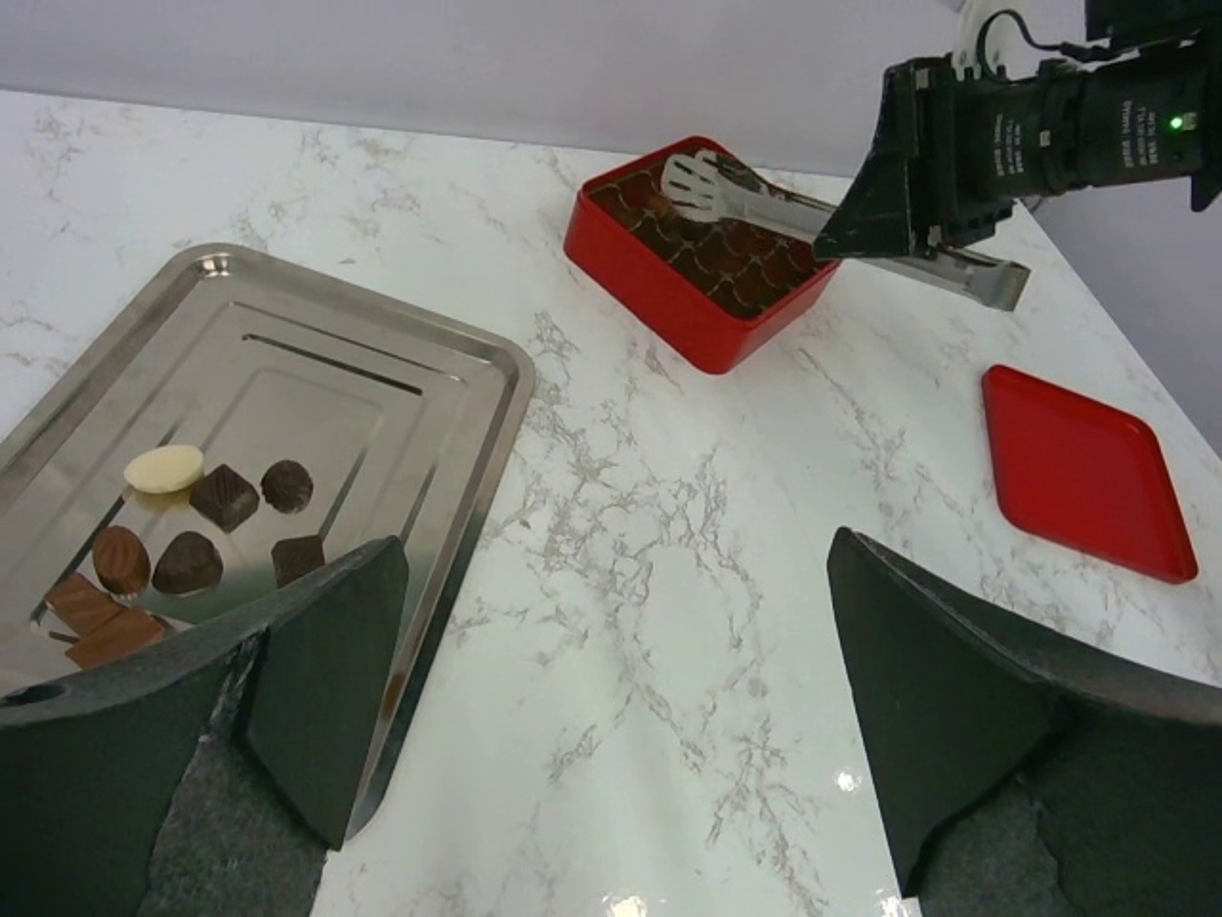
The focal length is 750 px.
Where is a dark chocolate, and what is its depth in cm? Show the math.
Location: (287, 486)
Endpoints: (269, 469), (306, 505)
Size in the image = sqrt((306 - 269)^2 + (505 - 469)^2) = 52 px
Actual size: about 2.9 cm
Distance = focal length * actual size / size in the image = 750 * 2.9 / 52 = 41.8 cm
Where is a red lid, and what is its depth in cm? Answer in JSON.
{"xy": [1079, 469], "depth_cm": 66.7}
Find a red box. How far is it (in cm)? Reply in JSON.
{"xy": [715, 339], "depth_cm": 57.1}
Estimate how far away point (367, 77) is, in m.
0.638
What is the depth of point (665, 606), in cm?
47.4
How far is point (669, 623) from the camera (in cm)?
46.8
